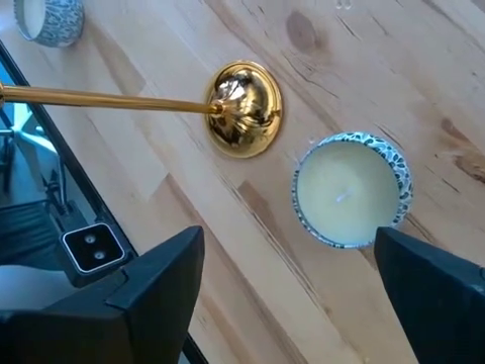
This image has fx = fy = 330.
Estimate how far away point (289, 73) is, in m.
0.215
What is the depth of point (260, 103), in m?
0.217
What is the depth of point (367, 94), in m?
0.193
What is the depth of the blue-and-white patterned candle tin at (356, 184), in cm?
17.6
